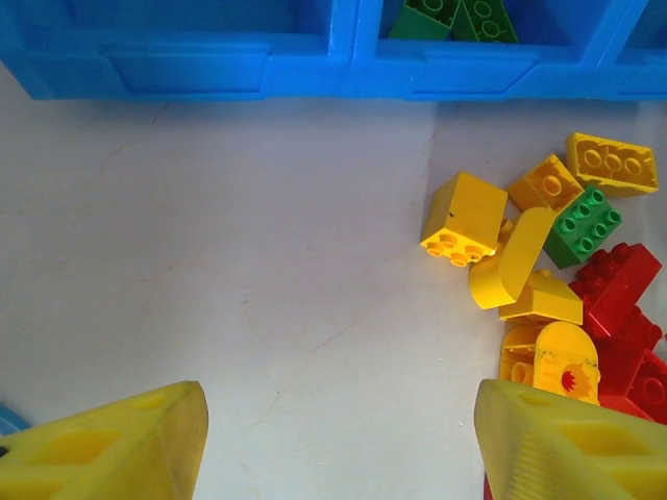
- Which side, left or right, should the arm veer to avoid clipping the blue tray seen at (68, 49)? Answer in JSON.
- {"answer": "right"}
- Measuring how far the red lego seen at (610, 285) is from the long green lego seen at (424, 20), with the tape's end hooked on the red lego seen at (610, 285), which way does the tape run across the photo: right or left? Answer in JSON.
- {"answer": "left"}
- If someone who confuses left with right were asked to point at the object on the left here, which would they point at, the long green lego seen at (424, 20) or the red lego seen at (610, 285)? Answer in JSON.
- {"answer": "the red lego"}
- If you crop this photo from the bottom edge upward, is the long green lego seen at (424, 20) the last of the two to be cut away, compared with the red lego seen at (610, 285)? Answer in JSON.
- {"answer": "yes"}
- Which of the red lego seen at (610, 285) or the long green lego seen at (424, 20) leaves more empty space between itself and the top of the image? Answer in JSON.
- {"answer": "the red lego"}
